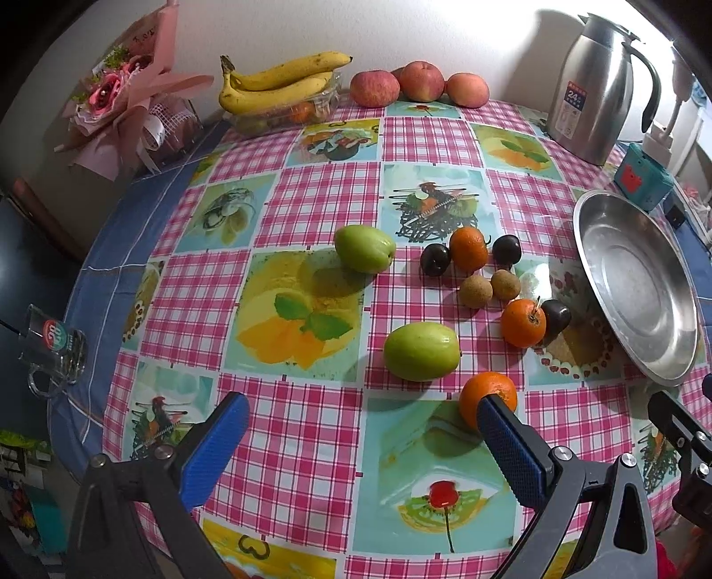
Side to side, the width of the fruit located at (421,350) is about 5 centimeters.
